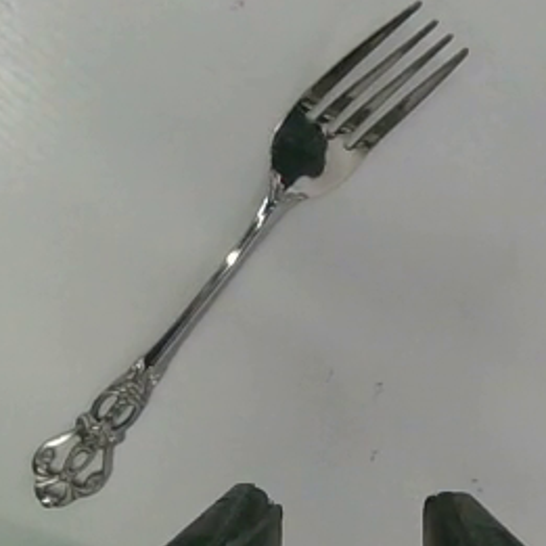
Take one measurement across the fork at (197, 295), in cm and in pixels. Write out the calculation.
Physical size ≈ 19.9 cm
Edges: (34, 490), (428, 23)
Apparent size = √((428 − 34)² + (490 − 23)²) = 611 px
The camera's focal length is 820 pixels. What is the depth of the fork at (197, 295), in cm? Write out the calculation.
Depth = focal length × physical size / apparent size = 820 × 19.9 / 611 = 26.7 cm
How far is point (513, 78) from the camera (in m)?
0.250
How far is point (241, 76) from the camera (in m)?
0.234
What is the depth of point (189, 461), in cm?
29.5
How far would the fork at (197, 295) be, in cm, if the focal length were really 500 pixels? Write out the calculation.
Depth = focal length × physical size / apparent size = 500 × 19.9 / 611 = 16.3 cm
